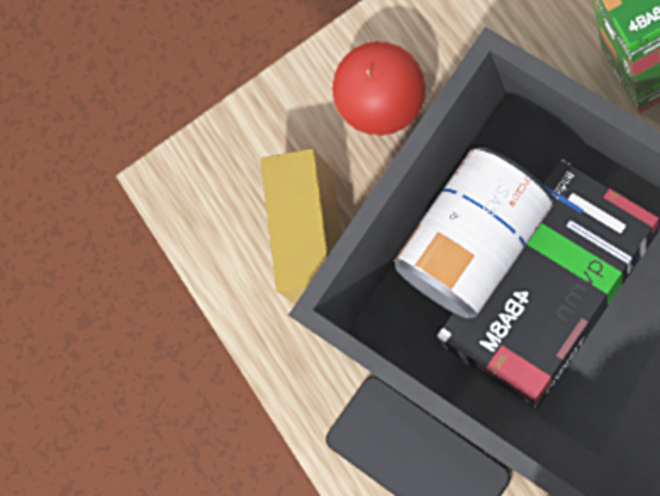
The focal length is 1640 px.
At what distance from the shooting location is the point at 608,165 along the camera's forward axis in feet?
4.249

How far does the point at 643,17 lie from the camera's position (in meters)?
1.139

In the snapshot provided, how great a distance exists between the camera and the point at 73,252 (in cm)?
207.6

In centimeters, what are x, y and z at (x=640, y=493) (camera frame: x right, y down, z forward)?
(23.7, 18.7, 123.9)

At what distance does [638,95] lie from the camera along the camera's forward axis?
125.5 cm

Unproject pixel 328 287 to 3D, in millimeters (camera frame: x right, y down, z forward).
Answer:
(-1, 29, 1206)

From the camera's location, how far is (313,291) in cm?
120.6

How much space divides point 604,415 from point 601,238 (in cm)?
13.7

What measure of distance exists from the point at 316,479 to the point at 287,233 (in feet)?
0.653

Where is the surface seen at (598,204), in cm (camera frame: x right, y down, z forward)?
(20.6, -3.3, 125.0)

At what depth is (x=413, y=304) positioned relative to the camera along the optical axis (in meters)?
1.308

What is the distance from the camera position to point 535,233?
125.2cm

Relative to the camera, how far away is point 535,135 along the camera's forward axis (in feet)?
4.308

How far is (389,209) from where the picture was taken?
4.018ft
